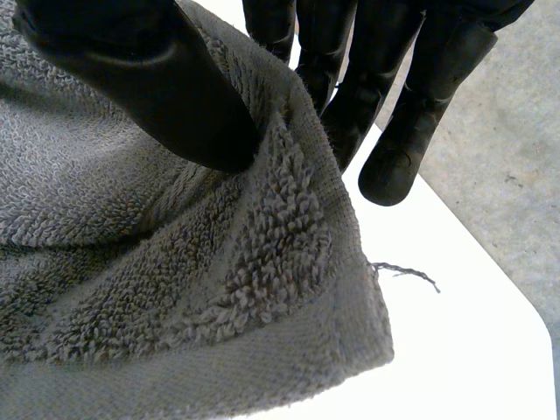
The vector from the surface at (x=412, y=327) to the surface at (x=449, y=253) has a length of 18.4 centimeters.
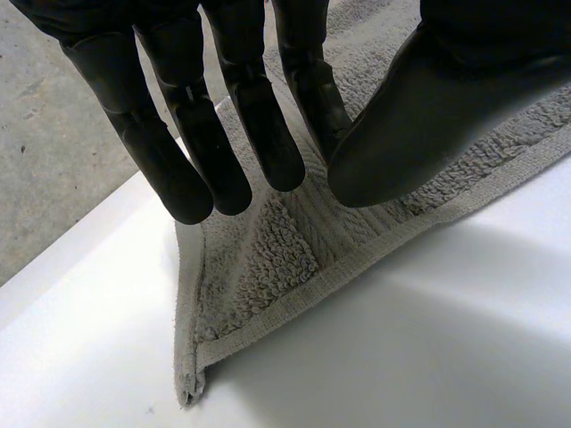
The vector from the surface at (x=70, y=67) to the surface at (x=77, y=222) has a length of 18.7 centimeters.
